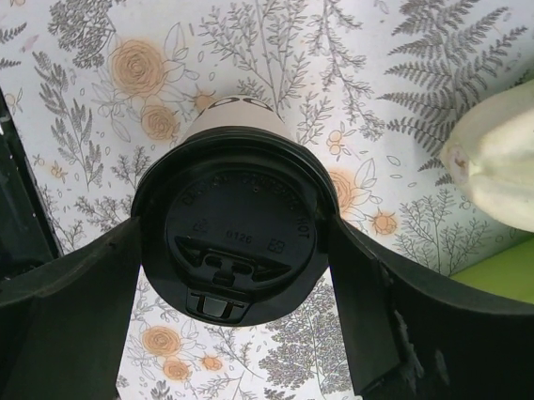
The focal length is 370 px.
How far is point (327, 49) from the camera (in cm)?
25.4
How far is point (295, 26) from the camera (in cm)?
25.0
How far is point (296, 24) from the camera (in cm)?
24.9
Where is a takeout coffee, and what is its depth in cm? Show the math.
Pixel: (231, 217)
Endpoints: (161, 297), (310, 154)
Size in the image = sqrt((310 - 161)^2 + (297 - 154)^2) = 207 px
Actual size: about 8.7 cm
Depth = focal length * actual size / size in the image = 370 * 8.7 / 207 = 15.6 cm
